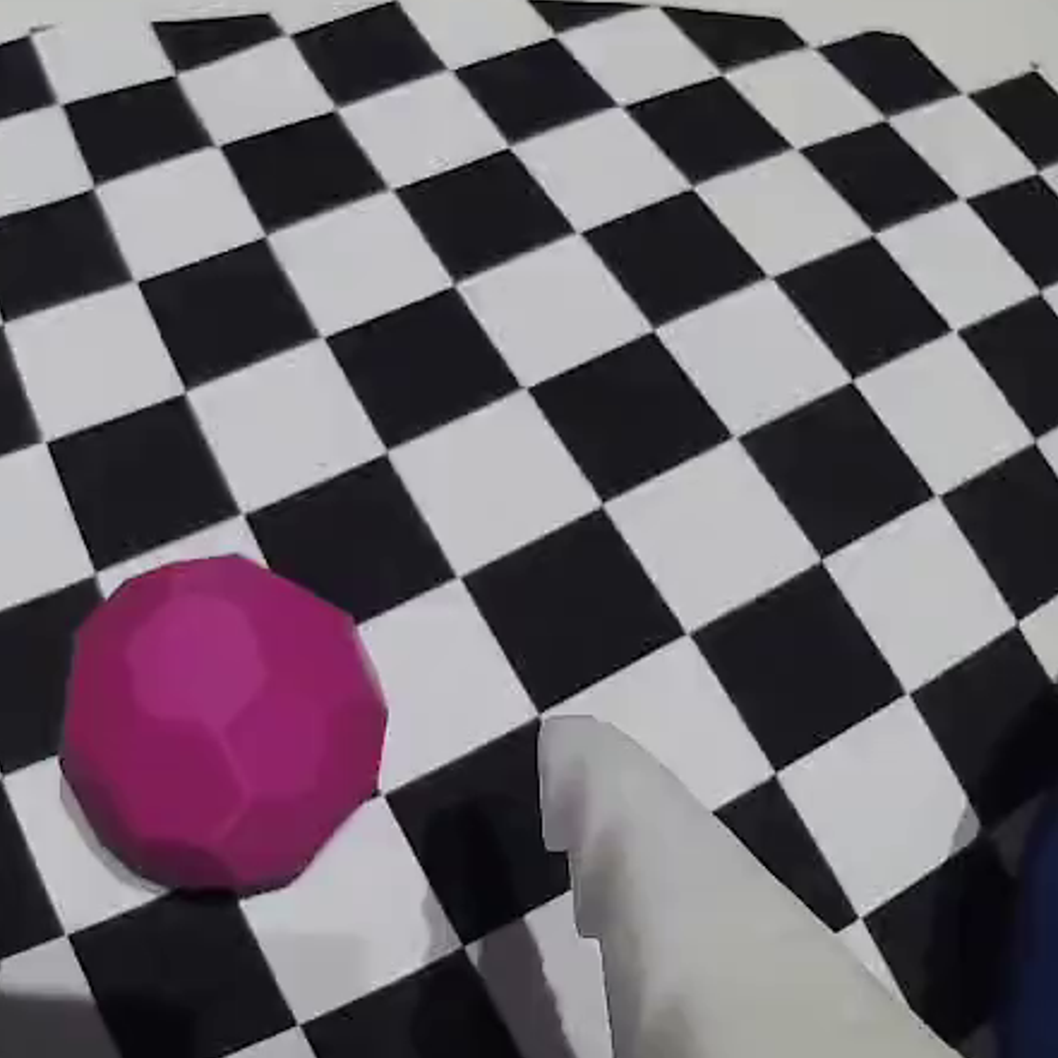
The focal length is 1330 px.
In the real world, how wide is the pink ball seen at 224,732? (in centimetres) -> 3.1 cm.
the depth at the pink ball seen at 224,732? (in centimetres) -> 11.8 cm.
